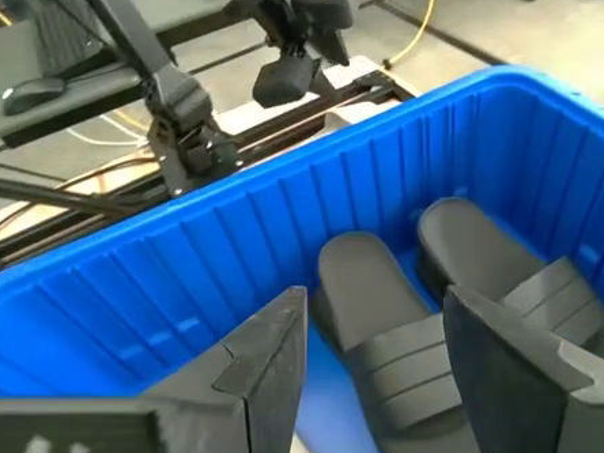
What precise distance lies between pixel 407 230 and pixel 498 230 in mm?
115

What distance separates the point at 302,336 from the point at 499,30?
320.4 centimetres

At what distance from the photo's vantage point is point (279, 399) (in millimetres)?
75

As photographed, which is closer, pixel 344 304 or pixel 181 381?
pixel 181 381

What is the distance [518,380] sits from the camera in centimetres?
6.8

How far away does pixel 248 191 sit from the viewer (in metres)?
0.409

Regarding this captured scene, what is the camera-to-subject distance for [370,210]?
1.584 ft

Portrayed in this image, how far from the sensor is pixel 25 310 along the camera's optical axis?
1.290 feet

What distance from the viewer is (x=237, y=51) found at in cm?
315.1

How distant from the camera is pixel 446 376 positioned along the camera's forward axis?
336mm

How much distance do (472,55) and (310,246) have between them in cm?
258.4

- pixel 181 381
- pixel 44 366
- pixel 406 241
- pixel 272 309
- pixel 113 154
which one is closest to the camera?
pixel 181 381

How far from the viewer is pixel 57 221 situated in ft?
2.368

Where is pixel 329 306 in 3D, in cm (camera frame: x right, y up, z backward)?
(2.7, -7.5, -41.6)

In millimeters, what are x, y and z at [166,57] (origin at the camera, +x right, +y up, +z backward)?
(-190, 238, -642)

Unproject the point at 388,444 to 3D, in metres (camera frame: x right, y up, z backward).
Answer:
(0.070, -0.176, -0.350)

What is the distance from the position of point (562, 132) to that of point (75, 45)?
1.077 m

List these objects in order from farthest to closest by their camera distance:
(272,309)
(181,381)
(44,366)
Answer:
(44,366)
(272,309)
(181,381)

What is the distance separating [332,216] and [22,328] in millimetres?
295

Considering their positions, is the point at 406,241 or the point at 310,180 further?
the point at 406,241

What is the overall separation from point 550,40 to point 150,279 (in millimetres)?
2935

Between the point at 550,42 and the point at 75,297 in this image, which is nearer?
the point at 75,297

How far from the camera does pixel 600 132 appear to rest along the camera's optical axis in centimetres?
37.7
